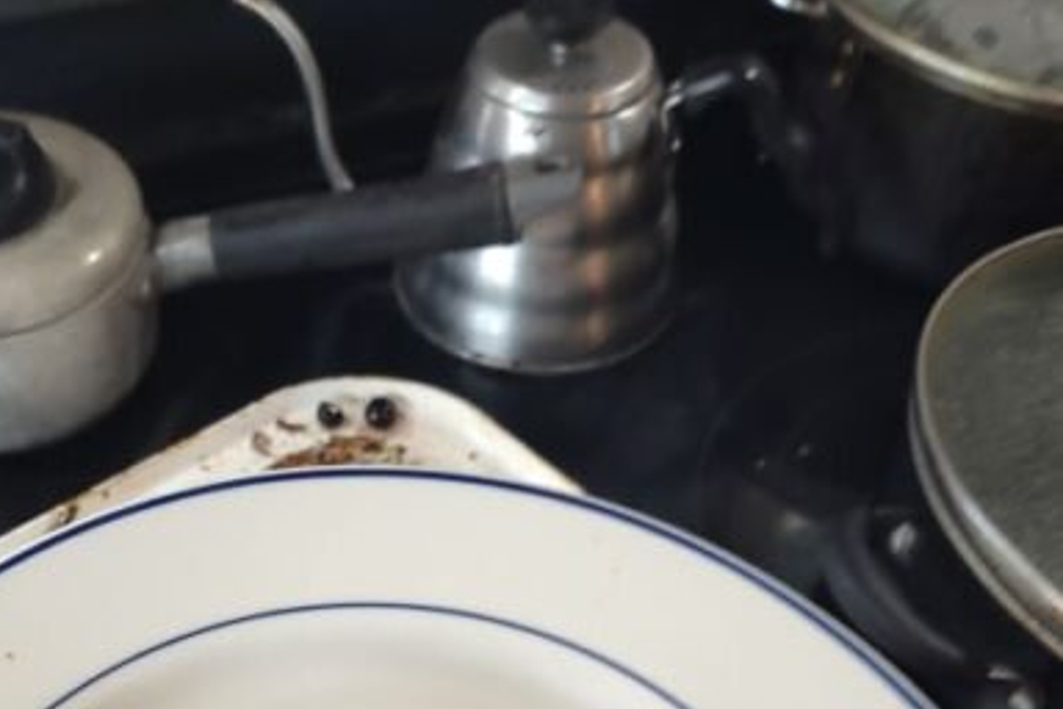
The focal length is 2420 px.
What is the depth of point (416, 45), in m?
1.219
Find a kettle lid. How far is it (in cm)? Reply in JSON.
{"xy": [563, 54], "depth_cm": 107.3}
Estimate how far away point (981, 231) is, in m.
1.117
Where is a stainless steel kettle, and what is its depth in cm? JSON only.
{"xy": [618, 200], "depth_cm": 109.9}
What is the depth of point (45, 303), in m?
1.024
